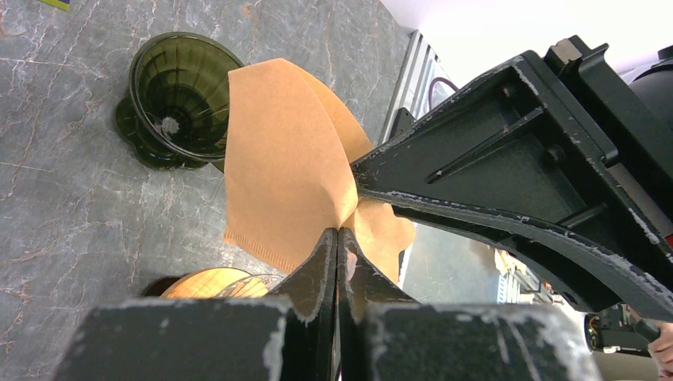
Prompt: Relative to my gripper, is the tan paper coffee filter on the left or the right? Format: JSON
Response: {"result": "left"}

